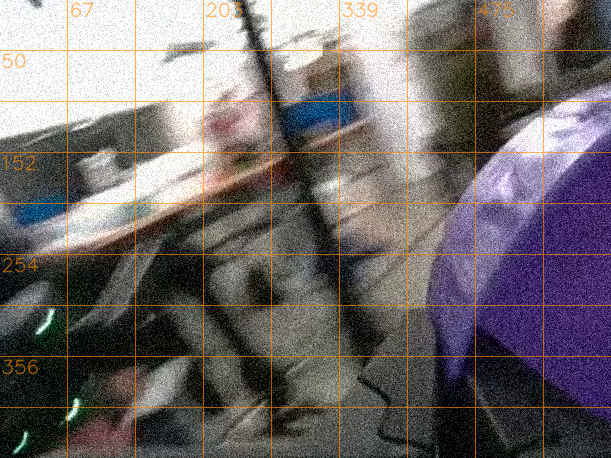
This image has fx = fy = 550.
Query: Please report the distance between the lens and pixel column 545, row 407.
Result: 0.063 m
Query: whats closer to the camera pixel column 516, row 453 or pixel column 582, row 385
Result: Pixel column 516, row 453
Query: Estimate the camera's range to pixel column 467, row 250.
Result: 0.093 m
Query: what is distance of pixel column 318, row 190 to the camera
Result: 0.764 m
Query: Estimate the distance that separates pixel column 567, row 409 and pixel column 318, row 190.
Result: 0.705 m
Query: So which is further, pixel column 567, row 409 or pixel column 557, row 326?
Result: Pixel column 557, row 326
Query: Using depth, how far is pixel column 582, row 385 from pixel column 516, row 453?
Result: 0.098 m
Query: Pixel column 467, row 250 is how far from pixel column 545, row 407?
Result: 0.035 m
